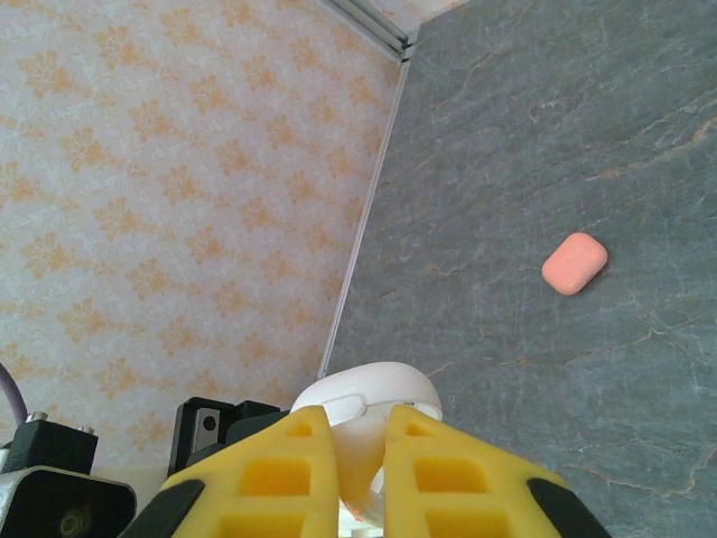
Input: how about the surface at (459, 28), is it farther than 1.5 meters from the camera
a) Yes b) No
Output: b
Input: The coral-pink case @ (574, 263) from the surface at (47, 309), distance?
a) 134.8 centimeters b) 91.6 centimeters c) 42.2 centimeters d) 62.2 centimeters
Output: d
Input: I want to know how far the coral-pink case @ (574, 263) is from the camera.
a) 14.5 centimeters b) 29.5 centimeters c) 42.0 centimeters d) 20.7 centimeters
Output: c
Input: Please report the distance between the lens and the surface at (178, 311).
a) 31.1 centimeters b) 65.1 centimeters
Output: b
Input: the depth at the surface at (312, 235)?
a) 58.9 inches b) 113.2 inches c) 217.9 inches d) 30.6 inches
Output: d
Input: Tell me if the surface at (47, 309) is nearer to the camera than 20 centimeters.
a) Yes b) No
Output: b
